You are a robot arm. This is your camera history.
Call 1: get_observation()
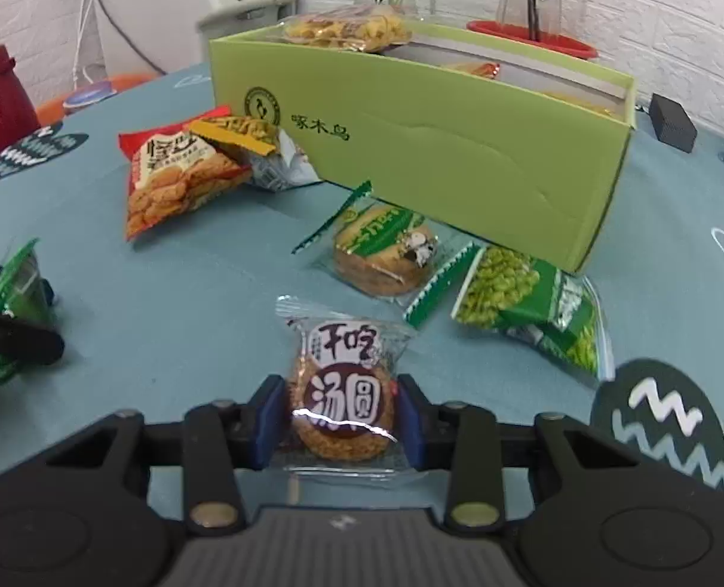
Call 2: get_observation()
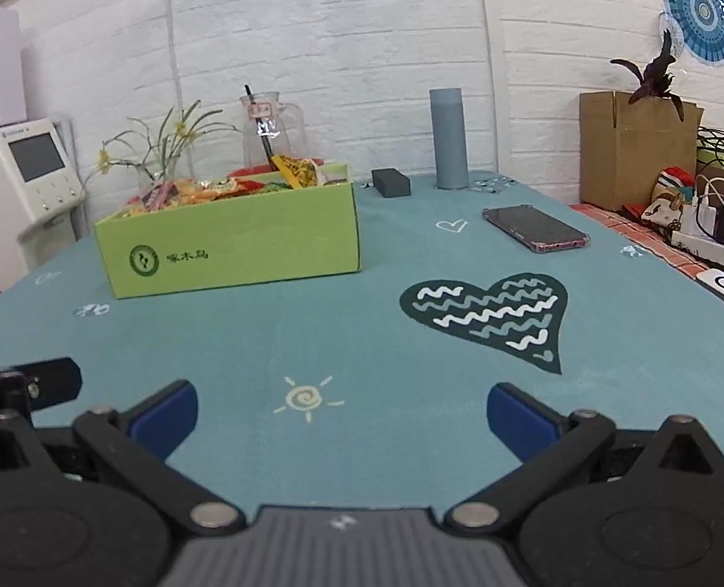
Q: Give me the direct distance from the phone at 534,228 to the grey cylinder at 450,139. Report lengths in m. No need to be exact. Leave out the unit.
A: 0.32
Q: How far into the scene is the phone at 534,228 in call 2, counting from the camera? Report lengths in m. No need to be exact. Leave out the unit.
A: 0.50
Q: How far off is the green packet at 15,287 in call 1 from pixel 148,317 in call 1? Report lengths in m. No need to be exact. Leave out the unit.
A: 0.07
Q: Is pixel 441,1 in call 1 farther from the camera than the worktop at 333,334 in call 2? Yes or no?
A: yes
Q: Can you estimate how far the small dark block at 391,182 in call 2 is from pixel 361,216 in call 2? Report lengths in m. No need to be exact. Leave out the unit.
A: 0.13
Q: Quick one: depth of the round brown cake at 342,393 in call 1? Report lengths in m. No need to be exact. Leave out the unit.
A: 0.12
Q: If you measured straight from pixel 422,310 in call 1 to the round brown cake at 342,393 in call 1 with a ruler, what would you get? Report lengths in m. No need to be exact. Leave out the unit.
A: 0.08
